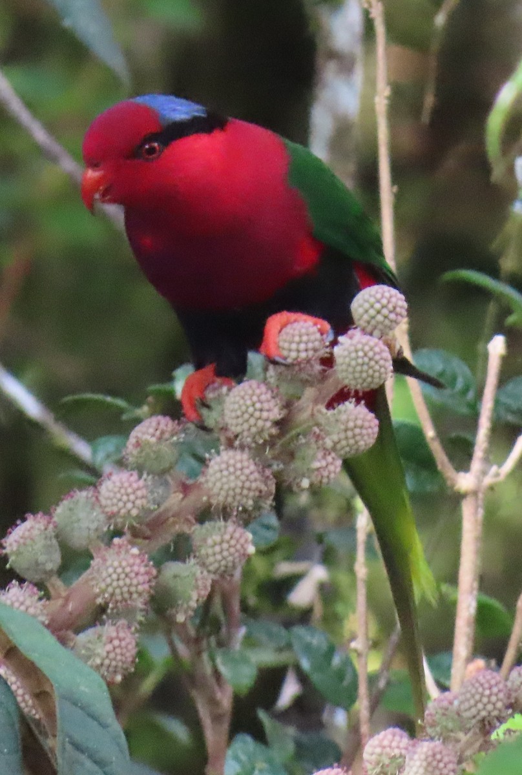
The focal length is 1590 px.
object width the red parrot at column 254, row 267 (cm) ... 9.2
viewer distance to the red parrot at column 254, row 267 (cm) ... 70.8
